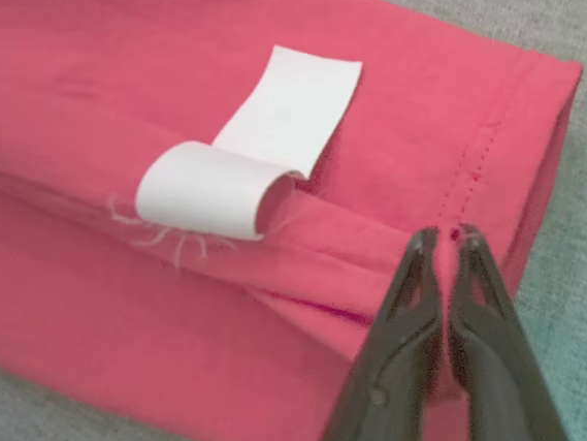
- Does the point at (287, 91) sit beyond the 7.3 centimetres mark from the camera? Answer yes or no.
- yes
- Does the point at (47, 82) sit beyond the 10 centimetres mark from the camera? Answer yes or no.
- yes
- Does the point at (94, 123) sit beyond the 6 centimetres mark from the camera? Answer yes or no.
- yes
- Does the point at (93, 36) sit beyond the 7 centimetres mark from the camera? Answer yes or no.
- yes
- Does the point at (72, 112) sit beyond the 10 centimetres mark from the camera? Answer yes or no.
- yes
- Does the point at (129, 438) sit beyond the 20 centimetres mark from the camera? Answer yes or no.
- no
